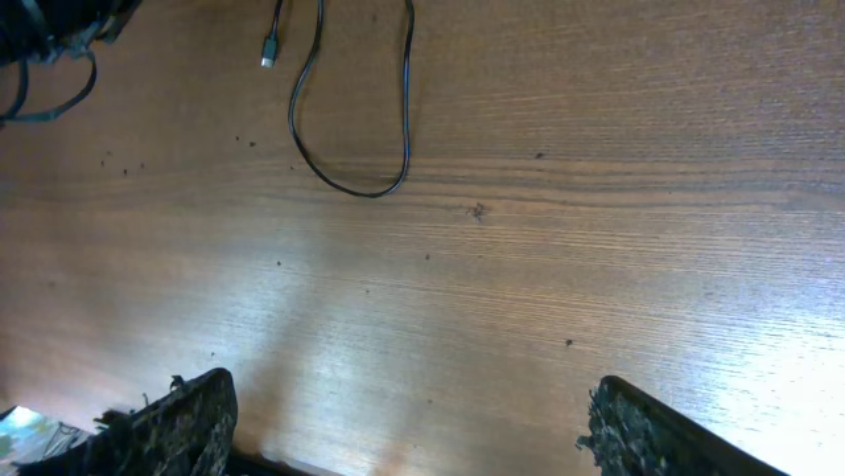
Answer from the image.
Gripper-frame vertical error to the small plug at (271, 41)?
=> 0.072 m up
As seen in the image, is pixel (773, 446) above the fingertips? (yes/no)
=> no
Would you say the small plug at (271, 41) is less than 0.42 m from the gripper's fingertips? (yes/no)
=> yes
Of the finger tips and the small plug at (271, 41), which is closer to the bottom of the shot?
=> the finger tips
